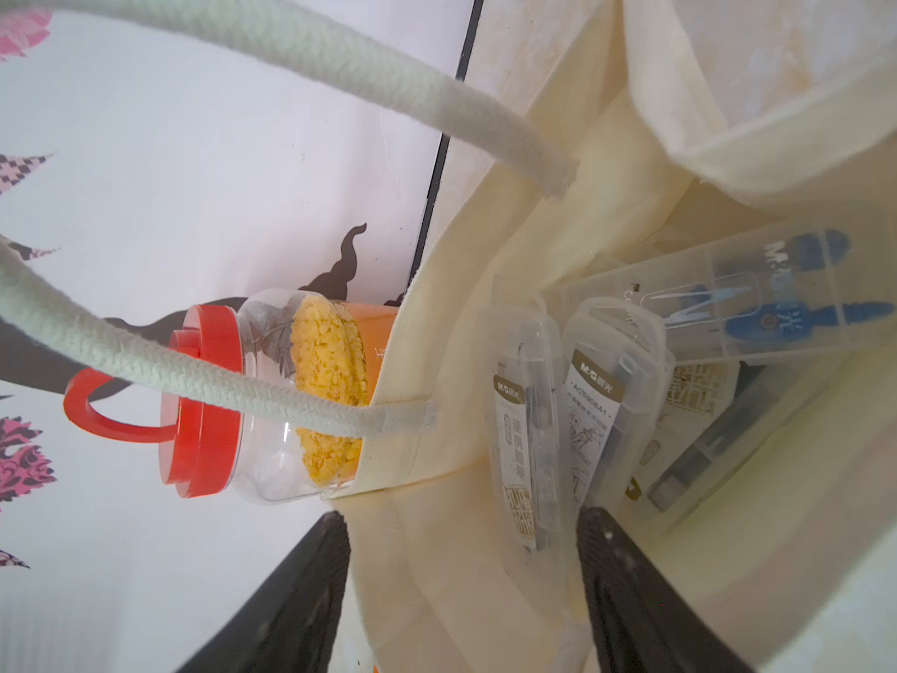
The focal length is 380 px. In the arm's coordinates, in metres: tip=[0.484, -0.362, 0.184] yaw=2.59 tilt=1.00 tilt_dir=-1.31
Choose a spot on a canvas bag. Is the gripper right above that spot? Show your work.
Canvas bag: at (448, 615)
Where the gripper would land: (618, 479)
Offset right in the image ≈ -0.057 m
Offset up in the image ≈ -0.055 m
Image right, in the arm's axes = (cos(yaw), sin(yaw)) = (cos(2.59), sin(2.59)) = (-0.852, 0.524)
Image up, in the arm's axes = (-sin(yaw), cos(yaw)) = (-0.524, -0.852)
Move = offset right × image right + offset up × image up = -0.057 × (-0.852, 0.524) + (-0.055) × (-0.524, -0.852) = (0.077, 0.017) m
Goal = tip + move = (0.484, -0.362) + (0.077, 0.017) = (0.561, -0.345) m
Length of the move = √(0.077² + 0.017²) = 0.079 m
Lined up (within 0.02 m)? 0.079 ≥ 0.02, so no
